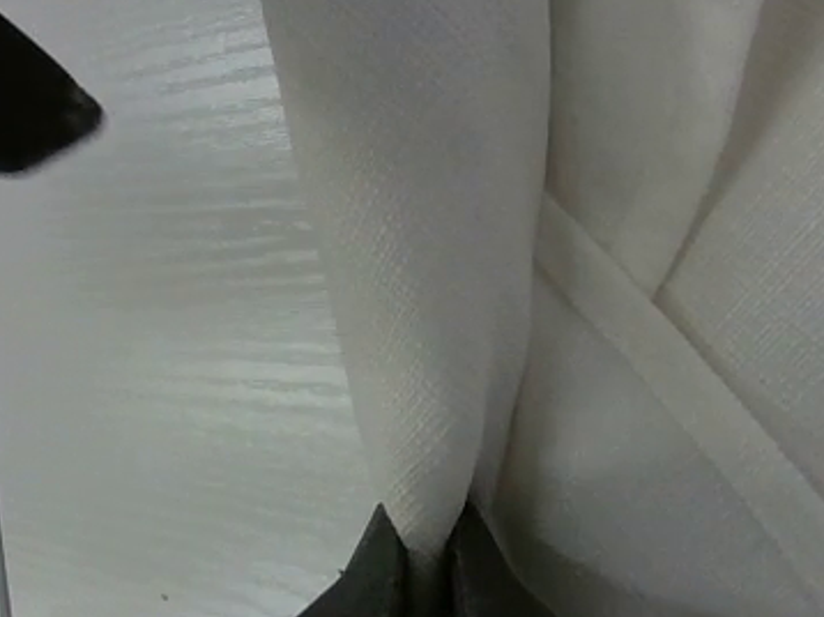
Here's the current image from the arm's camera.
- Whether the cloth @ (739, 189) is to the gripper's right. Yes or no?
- Yes
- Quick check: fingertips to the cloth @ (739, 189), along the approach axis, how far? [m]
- 0.016 m
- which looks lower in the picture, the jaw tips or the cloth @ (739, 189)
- The jaw tips
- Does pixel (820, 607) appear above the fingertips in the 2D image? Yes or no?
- No
